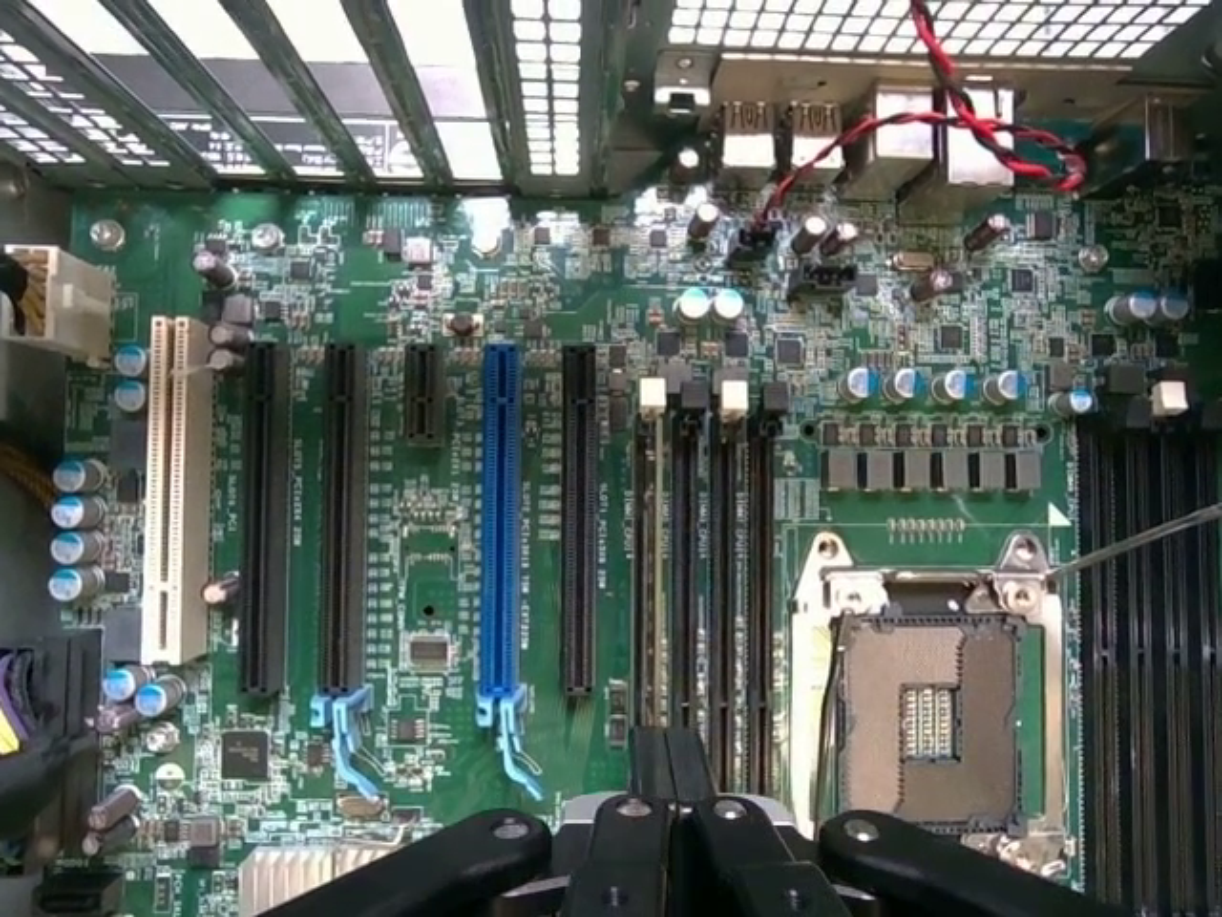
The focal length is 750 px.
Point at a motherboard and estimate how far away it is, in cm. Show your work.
Pixel: (478, 488)
Opposite edges: (75, 555), (1077, 551)
Size in the image = √((1077 − 75)² + (555 − 551)²) = 1002 px
Physical size ≈ 26.9 cm
Distance from the camera = focal length × physical size ÷ size in the image = 750 × 26.9 ÷ 1002 = 20.1 cm
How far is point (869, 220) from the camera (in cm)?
21.1
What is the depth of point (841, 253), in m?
0.209
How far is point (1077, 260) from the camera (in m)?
0.213
